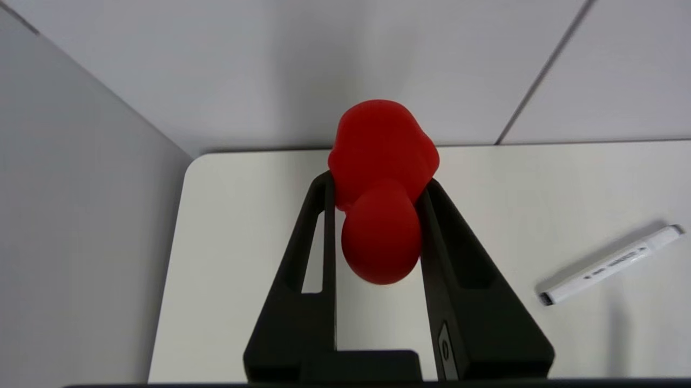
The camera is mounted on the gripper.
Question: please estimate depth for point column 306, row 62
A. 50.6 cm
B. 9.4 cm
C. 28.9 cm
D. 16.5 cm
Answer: C.

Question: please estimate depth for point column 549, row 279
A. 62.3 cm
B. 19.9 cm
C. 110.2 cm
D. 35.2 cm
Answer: D.

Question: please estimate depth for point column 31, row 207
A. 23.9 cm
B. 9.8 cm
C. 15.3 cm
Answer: A.

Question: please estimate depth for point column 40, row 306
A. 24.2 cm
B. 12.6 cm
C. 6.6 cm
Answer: A.

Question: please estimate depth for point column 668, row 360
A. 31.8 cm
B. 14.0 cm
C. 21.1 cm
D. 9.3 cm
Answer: A.

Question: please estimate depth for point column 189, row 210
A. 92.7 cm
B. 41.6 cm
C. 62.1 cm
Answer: B.

